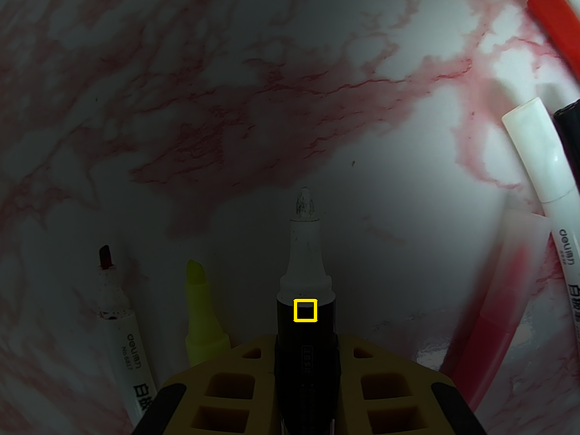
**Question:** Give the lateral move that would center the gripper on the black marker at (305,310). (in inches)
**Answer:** Right by 0.2 inches.

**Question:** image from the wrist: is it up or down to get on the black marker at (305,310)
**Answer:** Up.

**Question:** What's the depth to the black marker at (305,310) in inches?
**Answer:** 2.8 inches.

